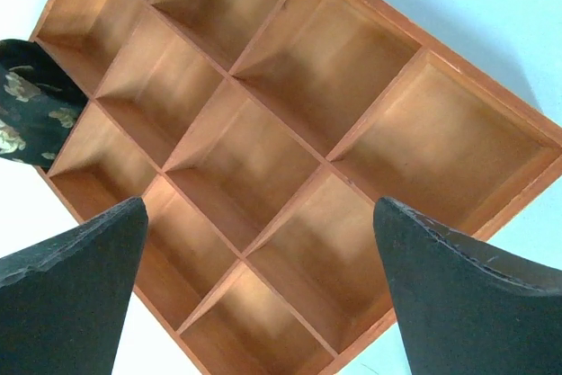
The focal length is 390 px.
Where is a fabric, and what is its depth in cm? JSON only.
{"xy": [30, 102], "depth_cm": 28.2}
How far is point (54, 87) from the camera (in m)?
0.295
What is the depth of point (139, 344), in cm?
35.4
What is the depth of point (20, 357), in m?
0.073
